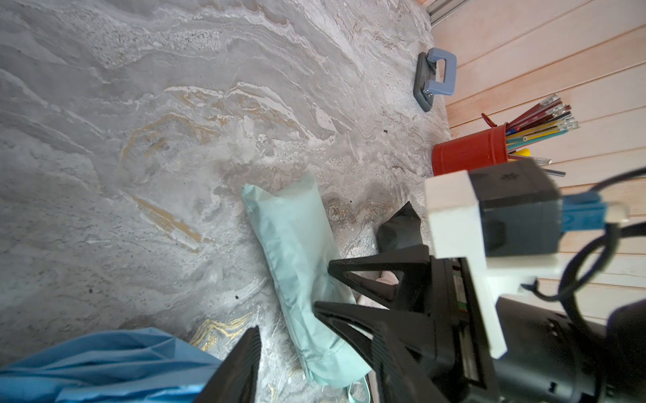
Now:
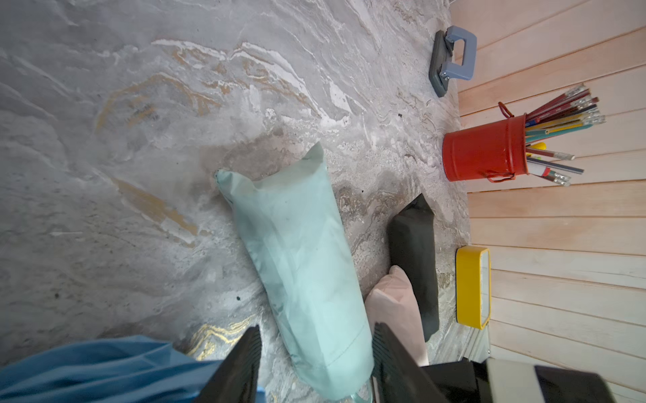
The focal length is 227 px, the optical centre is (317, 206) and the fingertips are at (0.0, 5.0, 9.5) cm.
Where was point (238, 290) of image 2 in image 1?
[236, 290]
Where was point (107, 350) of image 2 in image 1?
[125, 339]
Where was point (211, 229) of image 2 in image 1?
[213, 237]
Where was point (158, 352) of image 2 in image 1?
[165, 345]
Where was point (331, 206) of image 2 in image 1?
[323, 215]
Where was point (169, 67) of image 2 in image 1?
[177, 107]
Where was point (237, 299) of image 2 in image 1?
[235, 298]
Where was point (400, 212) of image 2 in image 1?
[389, 219]
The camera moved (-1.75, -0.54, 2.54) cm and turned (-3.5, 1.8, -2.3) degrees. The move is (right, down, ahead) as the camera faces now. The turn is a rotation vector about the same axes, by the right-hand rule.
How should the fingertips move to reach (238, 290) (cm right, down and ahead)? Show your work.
Match in image 1: (236, 290)
Lens distortion: small
Without the rotation = (236, 290) rotated by (3.5, -1.8, 2.3) degrees = (227, 272)
Disparity in y = 272 - 290 = -18 px
Pixels from centre = 272 - 206 = 66 px
Depth = (focal length × move down - pixels from centre × move ahead) / disparity = (227 × (-0.54) - 66 × 2.54) / (-18) = (-122.58 - 167.64) / (-18) = -290.22 / (-18) = 16.1 cm
Right of the camera ≈ -5.6 cm
Down from the camera ≈ 5.6 cm
Offset = (right, down, depth) - fingertips = (-5.6, 5.6, 16.1) - (0.0, 5.0, 9.5) = (-5.6, 0.6, 6.6) cm
If I closed now, would that point be between the fingertips? no
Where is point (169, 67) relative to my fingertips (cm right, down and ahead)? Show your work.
Match in image 1: (177, 107)
Lens distortion: small
Without the rotation = (177, 107) rotated by (3.5, -1.8, 2.3) degrees = (167, 82)
Disparity in y = 82 - 67 = 15 px
Pixels from centre = 82 - 206 = -124 px
Depth = (focal length × move down - pixels from centre × move ahead) / disparity = (227 × (-0.54) - (-124) × 2.54) / 15 = (-122.58 - (-314.96)) / 15 = 192.38 / 15 = 12.8 cm
Right of the camera ≈ -8.4 cm
Down from the camera ≈ -7.4 cm
Offset = (right, down, depth) - fingertips = (-8.4, -7.4, 12.8) - (0.0, 5.0, 9.5) = (-8.4, -12.4, 3.3) cm
If I closed now, would that point be between the fingertips? no
